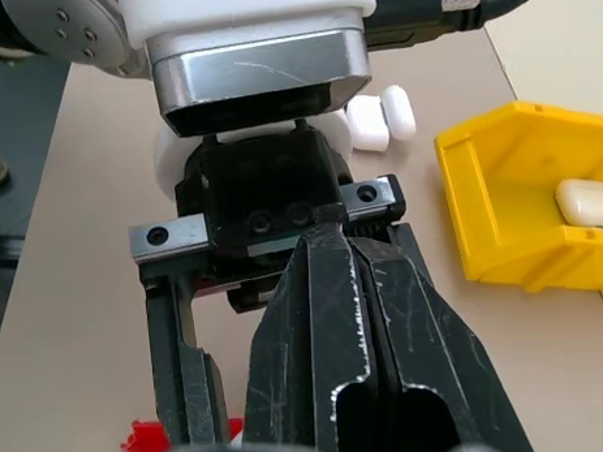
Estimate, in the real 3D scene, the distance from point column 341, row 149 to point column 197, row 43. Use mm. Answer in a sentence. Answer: From point column 341, row 149 to point column 197, row 43 it is 79mm.
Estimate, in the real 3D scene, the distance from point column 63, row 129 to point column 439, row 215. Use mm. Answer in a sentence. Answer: From point column 63, row 129 to point column 439, row 215 it is 259mm.
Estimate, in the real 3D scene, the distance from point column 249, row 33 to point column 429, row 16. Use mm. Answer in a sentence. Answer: From point column 249, row 33 to point column 429, row 16 it is 53mm.
